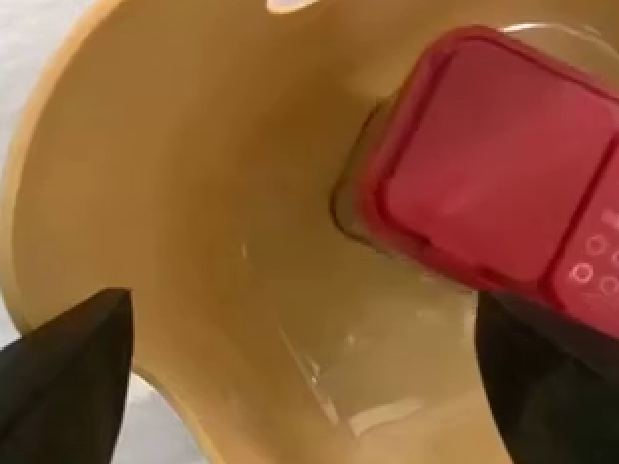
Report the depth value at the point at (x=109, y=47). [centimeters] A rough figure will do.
~10 cm
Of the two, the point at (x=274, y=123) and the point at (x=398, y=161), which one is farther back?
the point at (x=274, y=123)
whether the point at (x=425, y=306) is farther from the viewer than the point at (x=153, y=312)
yes
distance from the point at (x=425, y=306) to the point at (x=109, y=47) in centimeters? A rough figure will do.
~14 cm
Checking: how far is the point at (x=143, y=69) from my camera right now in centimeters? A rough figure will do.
~12 cm
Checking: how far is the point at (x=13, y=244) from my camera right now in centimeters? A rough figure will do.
~10 cm
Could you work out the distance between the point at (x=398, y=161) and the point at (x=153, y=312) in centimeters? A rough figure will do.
~7 cm
